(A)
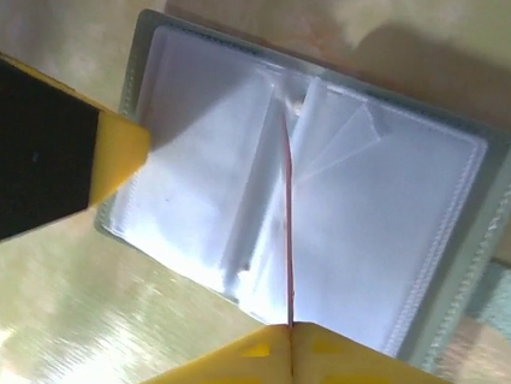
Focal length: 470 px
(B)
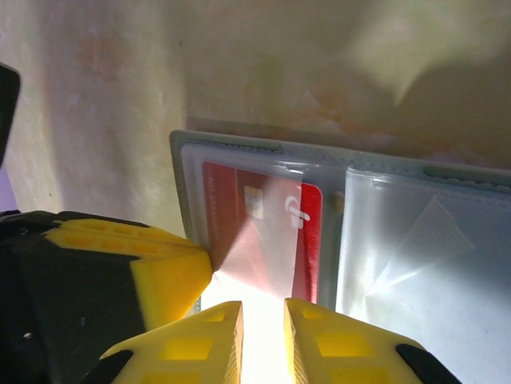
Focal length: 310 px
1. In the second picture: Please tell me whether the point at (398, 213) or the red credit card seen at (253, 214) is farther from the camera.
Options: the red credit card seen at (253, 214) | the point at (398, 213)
the red credit card seen at (253, 214)
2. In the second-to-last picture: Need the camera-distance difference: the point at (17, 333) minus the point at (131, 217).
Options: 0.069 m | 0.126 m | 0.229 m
0.069 m
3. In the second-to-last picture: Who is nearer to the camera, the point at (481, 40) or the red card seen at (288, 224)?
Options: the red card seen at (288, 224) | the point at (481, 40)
the point at (481, 40)
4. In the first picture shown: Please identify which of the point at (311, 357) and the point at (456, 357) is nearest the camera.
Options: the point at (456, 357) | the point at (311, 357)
the point at (311, 357)
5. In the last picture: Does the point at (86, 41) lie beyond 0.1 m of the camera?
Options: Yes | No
Yes
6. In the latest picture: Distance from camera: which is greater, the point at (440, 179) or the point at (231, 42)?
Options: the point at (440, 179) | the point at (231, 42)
the point at (231, 42)
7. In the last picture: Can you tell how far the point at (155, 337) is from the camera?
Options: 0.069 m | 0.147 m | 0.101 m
0.069 m
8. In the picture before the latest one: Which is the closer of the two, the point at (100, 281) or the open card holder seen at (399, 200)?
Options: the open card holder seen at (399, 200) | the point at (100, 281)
the open card holder seen at (399, 200)
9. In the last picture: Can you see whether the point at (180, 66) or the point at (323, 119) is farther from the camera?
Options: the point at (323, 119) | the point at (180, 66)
the point at (180, 66)
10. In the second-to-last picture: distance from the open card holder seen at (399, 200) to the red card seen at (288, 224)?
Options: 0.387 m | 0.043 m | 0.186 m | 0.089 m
0.043 m
